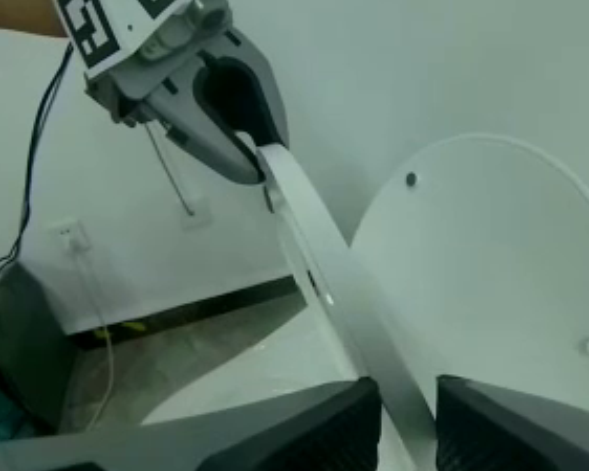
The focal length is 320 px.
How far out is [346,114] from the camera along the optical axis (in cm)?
84.7

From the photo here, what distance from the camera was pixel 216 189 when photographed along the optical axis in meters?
0.889

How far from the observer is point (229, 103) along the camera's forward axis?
27.9 cm

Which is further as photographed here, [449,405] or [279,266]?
[279,266]

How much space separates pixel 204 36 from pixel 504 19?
568 mm

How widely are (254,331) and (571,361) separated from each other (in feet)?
3.206

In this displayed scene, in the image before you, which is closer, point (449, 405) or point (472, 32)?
point (449, 405)

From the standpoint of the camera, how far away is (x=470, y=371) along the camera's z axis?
0.268 metres

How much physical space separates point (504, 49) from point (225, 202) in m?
0.780

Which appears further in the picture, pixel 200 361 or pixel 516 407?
pixel 200 361

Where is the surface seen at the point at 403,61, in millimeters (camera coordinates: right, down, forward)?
(271, -479, 761)

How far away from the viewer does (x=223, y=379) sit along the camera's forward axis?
1.648ft

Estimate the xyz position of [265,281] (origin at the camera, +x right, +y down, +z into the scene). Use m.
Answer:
(-0.100, 0.153, 1.101)

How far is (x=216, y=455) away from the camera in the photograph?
0.061m

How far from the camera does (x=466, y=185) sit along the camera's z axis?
26.3cm

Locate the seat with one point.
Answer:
[340,285]

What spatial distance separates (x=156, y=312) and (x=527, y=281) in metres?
1.071

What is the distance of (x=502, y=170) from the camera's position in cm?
22.3
